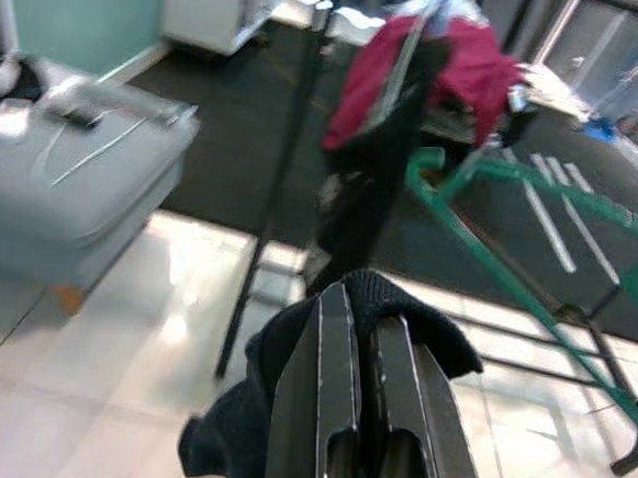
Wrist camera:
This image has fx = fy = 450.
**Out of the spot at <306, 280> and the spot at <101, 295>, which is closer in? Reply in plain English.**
The closer one is the spot at <306, 280>.

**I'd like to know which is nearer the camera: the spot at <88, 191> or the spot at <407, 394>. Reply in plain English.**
Going with the spot at <407, 394>.

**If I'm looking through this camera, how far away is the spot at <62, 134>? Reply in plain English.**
Somewhere near 0.846 m.

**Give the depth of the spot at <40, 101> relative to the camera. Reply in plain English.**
0.882 m, roughly.

